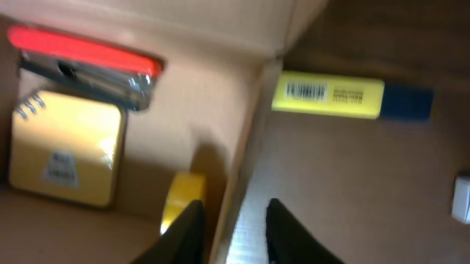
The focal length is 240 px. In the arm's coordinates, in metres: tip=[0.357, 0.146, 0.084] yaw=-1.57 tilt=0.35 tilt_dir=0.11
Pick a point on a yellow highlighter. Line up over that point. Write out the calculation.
Yellow highlighter: at (330, 97)
Going straight down, the gripper lands at: (238, 166)
Offset right in the picture ≈ 0.064 m
Offset up in the picture ≈ 0.053 m
Picture right, in the arm's axes = (cos(yaw), sin(yaw)) = (cos(-1.57), sin(-1.57)) = (0.001, -1.000)
Picture up, in the arm's axes = (-sin(yaw), cos(yaw)) = (1.000, 0.001)
Move = offset right * picture right + offset up * picture up = 0.064 * (0.001, -1.000) + 0.053 * (1.000, 0.001) = (0.053, -0.064) m
Target = tip + move = (0.357, 0.146) + (0.053, -0.064) = (0.410, 0.082) m
Distance to move = sqrt(0.053^2 + (-0.064)^2) = 0.083 m
Lined up before moving (within 0.02 m)? 0.083 >= 0.02, so no
